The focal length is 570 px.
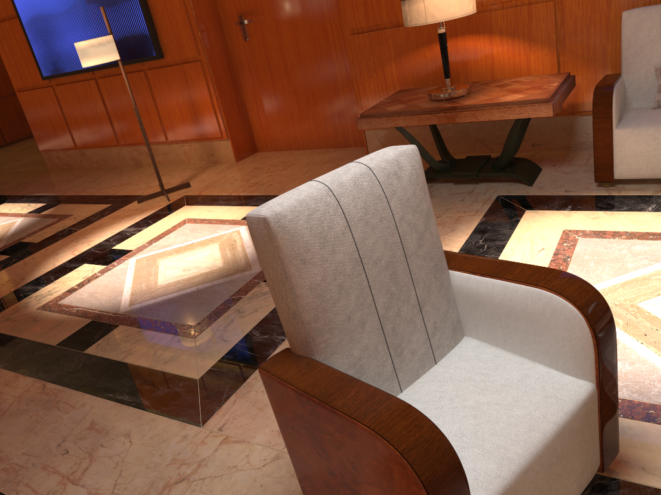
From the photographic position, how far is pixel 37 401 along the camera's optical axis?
255cm

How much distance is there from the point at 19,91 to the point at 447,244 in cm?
627

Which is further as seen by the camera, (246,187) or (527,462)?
(246,187)

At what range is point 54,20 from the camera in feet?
20.1

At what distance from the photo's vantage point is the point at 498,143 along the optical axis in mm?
4398

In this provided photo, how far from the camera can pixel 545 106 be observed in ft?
10.5

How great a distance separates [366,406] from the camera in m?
1.19

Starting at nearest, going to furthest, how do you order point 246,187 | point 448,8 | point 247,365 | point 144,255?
1. point 247,365
2. point 448,8
3. point 144,255
4. point 246,187

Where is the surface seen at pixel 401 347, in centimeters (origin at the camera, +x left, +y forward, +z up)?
(-19, 154, -33)

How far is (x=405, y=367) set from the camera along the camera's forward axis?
155 cm

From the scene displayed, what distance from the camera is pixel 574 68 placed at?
12.7ft

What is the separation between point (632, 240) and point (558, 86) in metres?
1.11

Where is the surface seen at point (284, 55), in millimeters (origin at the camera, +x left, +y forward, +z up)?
(429, 5388, 1600)

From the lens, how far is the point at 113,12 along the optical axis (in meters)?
5.66

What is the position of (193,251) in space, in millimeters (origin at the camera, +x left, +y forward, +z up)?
(916, 3837, -177)

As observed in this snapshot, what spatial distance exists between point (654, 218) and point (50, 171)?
7.03 meters

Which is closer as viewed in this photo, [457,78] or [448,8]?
[448,8]

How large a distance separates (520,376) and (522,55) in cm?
307

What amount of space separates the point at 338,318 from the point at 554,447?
0.59 metres

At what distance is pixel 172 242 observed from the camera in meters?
4.08

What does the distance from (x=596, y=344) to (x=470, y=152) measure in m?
3.27

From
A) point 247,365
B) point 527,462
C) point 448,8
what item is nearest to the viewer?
point 527,462

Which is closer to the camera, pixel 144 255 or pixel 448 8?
pixel 448 8
